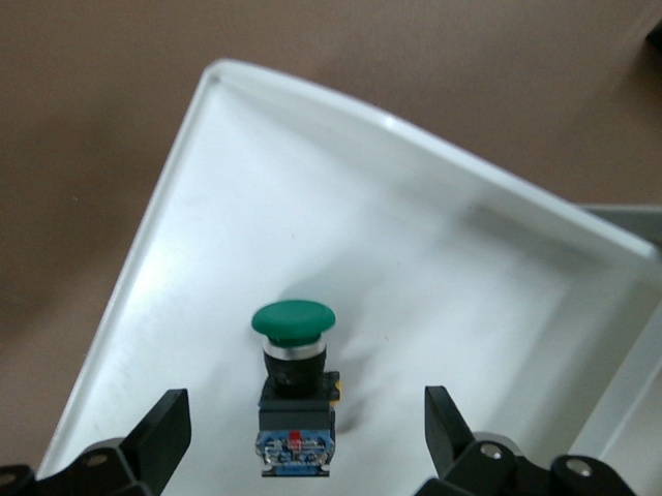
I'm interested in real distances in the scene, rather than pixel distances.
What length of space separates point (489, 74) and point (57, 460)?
349 millimetres

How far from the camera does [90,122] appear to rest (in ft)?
0.873

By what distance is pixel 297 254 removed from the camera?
0.201 metres

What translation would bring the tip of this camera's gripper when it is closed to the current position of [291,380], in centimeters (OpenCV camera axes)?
(-0.8, 0.0, 1.7)

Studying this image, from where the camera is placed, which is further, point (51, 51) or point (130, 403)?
point (51, 51)

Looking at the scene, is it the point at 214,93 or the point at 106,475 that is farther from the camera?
the point at 214,93

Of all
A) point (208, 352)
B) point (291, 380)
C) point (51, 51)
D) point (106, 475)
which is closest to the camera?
point (106, 475)

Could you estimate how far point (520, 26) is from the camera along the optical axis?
0.846 feet

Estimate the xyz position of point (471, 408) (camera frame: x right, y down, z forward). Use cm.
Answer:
(7.3, 8.5, 21.2)

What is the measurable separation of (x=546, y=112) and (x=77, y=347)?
14.62 inches

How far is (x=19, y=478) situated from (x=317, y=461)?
11.9 cm

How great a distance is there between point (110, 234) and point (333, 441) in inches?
8.16

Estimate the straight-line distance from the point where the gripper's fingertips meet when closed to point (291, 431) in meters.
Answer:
0.030

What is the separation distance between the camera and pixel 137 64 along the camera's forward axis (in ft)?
0.859

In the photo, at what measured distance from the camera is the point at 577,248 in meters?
0.195

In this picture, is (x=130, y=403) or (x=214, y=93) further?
(x=130, y=403)

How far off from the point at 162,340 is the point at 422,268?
0.457 feet

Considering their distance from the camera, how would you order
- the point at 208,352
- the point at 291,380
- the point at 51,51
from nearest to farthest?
the point at 291,380 → the point at 208,352 → the point at 51,51

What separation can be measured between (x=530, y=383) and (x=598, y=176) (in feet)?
0.520

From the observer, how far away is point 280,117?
0.629 feet

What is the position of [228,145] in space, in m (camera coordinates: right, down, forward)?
(-0.051, -0.050, 0.192)

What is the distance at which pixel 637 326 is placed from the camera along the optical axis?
18.0cm

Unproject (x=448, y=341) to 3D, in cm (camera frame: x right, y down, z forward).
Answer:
(6.0, 4.8, 20.8)

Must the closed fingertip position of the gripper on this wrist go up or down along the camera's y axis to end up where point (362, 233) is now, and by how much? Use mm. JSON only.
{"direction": "up", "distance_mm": 68}

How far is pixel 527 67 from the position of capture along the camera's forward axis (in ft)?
0.859

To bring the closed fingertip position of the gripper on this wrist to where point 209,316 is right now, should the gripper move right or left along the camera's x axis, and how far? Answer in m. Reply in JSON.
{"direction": "left", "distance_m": 0.053}

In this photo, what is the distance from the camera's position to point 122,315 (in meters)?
0.205
